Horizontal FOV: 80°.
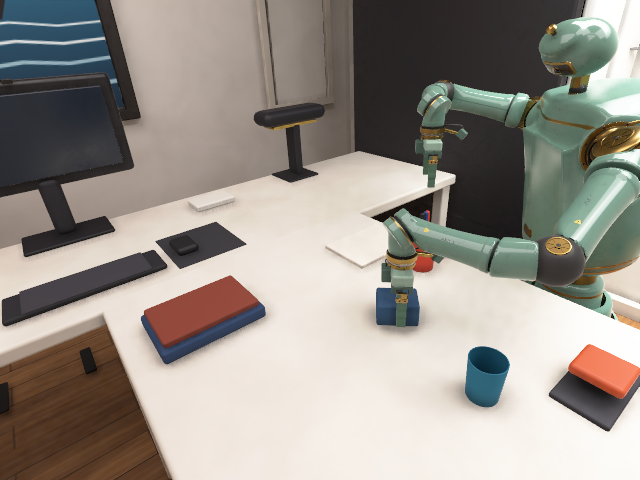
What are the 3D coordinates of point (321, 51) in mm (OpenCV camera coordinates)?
(11, -1376, 2773)

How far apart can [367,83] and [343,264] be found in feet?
4.57

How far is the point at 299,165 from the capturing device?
76.42 inches

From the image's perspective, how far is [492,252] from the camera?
0.70m

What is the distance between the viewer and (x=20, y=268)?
1267 mm

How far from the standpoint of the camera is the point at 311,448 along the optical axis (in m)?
0.65

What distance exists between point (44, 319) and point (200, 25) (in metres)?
1.94

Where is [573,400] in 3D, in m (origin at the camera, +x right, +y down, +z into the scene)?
(0.463, 0.293, 0.693)

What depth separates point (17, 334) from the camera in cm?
96.4

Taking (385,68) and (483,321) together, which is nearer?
(483,321)

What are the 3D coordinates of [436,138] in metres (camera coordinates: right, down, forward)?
(0.335, -0.292, 1.091)

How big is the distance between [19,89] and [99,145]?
0.27 m

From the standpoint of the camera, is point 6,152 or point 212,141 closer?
point 6,152

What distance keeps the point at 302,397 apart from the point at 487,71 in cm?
152.9

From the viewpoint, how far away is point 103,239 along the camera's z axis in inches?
56.32

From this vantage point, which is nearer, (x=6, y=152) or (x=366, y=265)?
(x=366, y=265)

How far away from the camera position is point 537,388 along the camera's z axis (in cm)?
73.2

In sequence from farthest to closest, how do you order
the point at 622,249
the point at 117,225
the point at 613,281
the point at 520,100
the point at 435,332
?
the point at 613,281 > the point at 117,225 > the point at 520,100 > the point at 622,249 > the point at 435,332

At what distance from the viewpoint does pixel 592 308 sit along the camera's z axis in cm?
114.0

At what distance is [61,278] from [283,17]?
2.16 m

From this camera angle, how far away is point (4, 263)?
51.38 inches

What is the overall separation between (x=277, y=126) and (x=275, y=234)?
0.66 meters

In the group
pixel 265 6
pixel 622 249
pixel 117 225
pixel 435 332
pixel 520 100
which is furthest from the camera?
pixel 265 6
